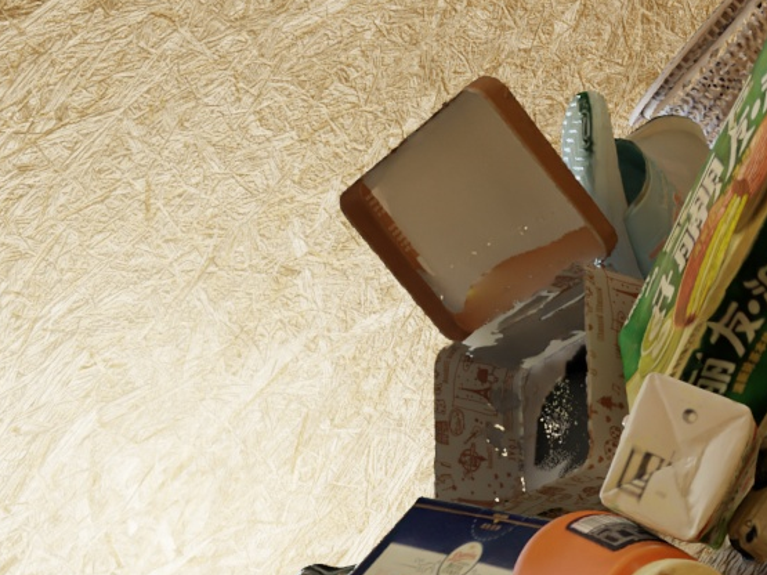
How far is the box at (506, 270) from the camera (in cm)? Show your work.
Edge pixels: (458, 93), (593, 507)
True size ≈ 27.1 cm
Size in the image = √((593 - 458)² + (507 - 93)²) = 435 px
Focal length ≈ 1270 px
Depth = focal length · true size / size in the image = 1270 · 27.1 / 435 = 79.1 cm
